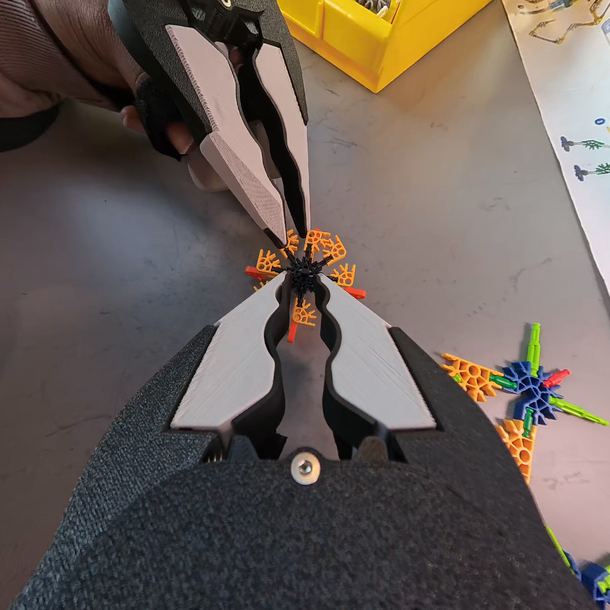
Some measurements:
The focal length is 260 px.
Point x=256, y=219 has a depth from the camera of 5.6 inches.
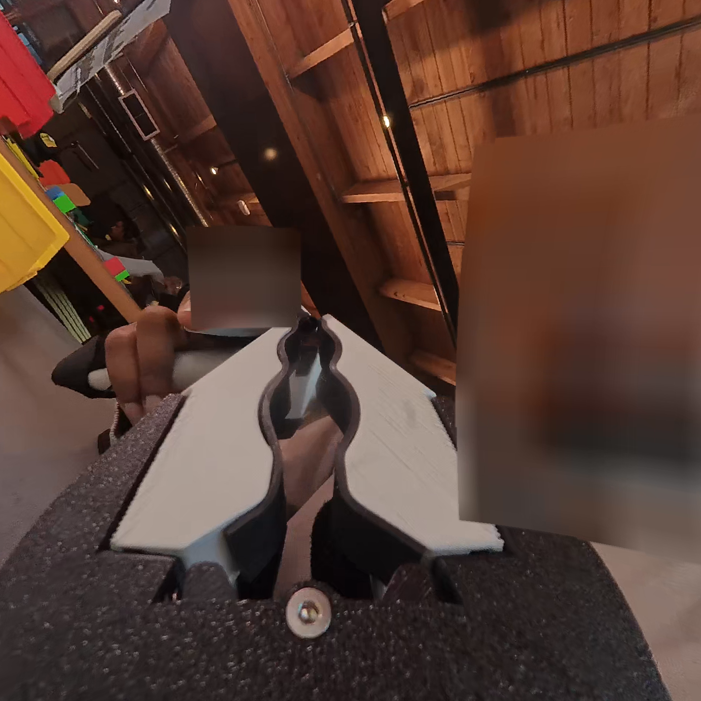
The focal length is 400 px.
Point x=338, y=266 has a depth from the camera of 179.2 inches.
